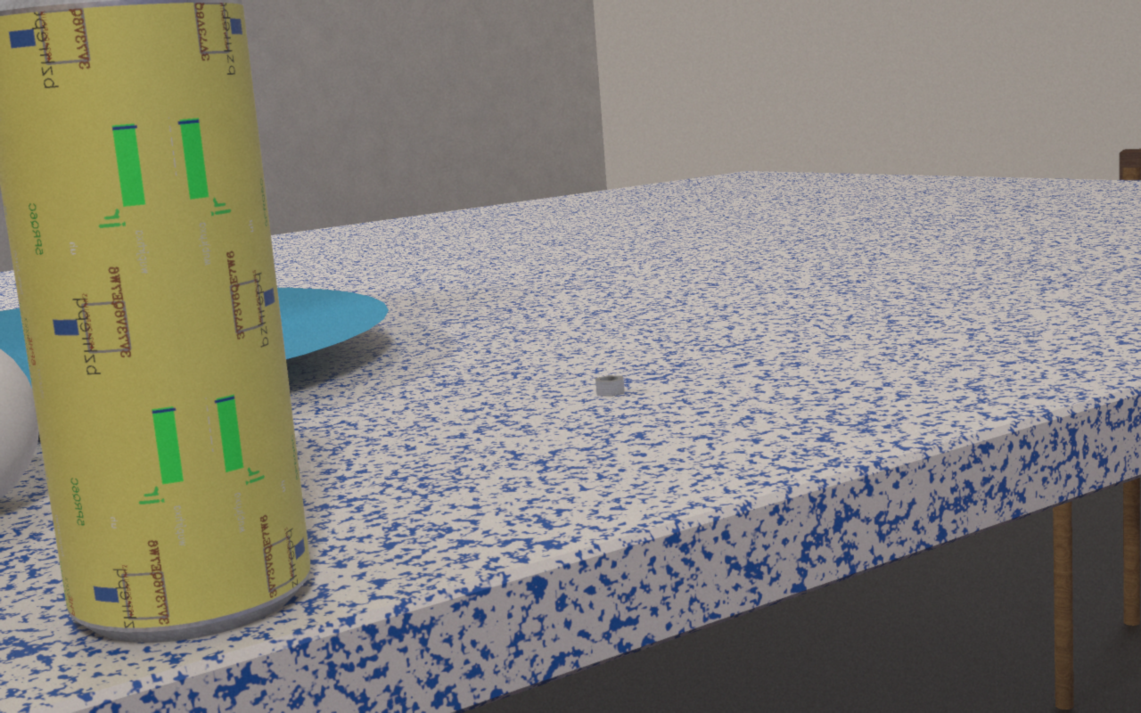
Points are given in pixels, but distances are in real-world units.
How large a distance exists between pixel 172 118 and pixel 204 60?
1.4 centimetres

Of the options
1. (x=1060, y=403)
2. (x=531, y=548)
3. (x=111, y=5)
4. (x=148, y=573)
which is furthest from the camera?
(x=1060, y=403)

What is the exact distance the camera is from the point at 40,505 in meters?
0.409

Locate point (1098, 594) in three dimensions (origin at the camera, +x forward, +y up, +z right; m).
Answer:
(2.714, -0.454, 1.006)

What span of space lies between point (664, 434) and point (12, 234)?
20.8cm

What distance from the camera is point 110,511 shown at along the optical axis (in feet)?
0.949

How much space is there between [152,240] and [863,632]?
2.487m

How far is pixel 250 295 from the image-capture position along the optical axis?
0.295 metres

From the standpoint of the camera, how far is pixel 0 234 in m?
3.650

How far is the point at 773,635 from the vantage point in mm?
2649

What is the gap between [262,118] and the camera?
14.186 ft

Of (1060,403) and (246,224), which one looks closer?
(246,224)

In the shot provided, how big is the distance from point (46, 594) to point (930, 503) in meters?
0.232

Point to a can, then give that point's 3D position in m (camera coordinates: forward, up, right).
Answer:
(151, 313), at (0.281, 0.009, -0.083)

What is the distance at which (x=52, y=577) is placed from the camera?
0.346 meters

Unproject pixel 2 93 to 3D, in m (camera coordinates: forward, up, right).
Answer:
(0.278, 0.051, -0.111)

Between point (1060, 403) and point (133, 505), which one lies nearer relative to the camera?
point (133, 505)

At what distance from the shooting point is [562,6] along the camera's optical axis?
216.18 inches
